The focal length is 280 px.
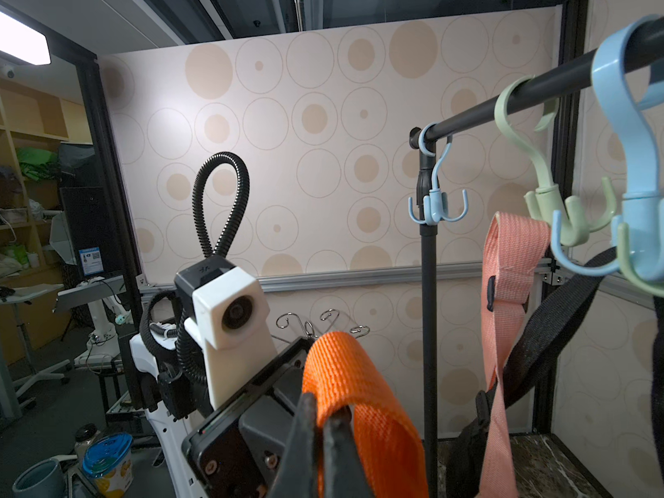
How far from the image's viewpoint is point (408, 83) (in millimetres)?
616

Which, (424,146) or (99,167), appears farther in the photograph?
(99,167)

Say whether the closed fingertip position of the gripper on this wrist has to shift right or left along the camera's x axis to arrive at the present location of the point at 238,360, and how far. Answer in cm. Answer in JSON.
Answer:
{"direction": "left", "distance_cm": 5.6}

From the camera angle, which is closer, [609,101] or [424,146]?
[609,101]

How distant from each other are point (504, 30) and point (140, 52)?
2.589 feet

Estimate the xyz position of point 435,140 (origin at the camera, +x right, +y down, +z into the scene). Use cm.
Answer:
(14.0, -13.9, 38.5)

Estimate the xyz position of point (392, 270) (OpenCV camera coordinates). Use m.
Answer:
(0.145, 0.049, 0.683)

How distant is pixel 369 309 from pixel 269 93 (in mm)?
534

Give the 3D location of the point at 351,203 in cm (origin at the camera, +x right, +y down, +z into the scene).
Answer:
(4.5, -10.2, 66.5)

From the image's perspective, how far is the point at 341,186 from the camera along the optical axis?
2.150 ft

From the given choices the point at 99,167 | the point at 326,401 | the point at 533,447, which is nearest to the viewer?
the point at 326,401

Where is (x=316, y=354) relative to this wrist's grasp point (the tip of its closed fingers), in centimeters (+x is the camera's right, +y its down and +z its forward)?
(-0.2, -1.6, 0.2)

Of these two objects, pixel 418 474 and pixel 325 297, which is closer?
pixel 418 474

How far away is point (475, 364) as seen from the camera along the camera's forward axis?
0.764 metres

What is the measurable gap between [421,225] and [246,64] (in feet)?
1.628

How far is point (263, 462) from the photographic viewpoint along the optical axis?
15.6 cm

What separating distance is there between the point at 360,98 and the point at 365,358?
2.058ft

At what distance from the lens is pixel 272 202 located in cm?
65.7

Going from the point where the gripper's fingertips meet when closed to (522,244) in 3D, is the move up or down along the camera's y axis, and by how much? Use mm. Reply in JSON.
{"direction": "up", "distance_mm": 53}

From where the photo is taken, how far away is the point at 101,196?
2.552 ft

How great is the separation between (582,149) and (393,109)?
0.412 meters

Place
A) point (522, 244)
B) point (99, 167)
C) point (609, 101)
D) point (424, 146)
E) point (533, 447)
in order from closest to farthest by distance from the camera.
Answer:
1. point (609, 101)
2. point (522, 244)
3. point (424, 146)
4. point (99, 167)
5. point (533, 447)

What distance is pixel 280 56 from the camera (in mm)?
593

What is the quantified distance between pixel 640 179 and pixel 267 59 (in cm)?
63.6

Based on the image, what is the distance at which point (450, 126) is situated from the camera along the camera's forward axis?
334 mm

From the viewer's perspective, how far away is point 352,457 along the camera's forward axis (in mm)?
68

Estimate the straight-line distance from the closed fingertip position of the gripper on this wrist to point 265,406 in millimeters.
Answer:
82
